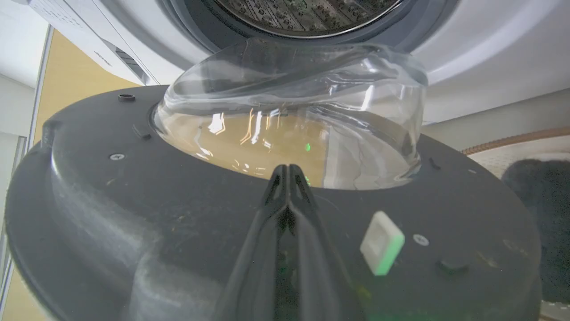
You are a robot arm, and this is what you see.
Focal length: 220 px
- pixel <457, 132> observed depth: 0.532 m
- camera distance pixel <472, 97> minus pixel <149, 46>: 0.079 m
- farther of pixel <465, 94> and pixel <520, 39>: Pixel <465, 94>
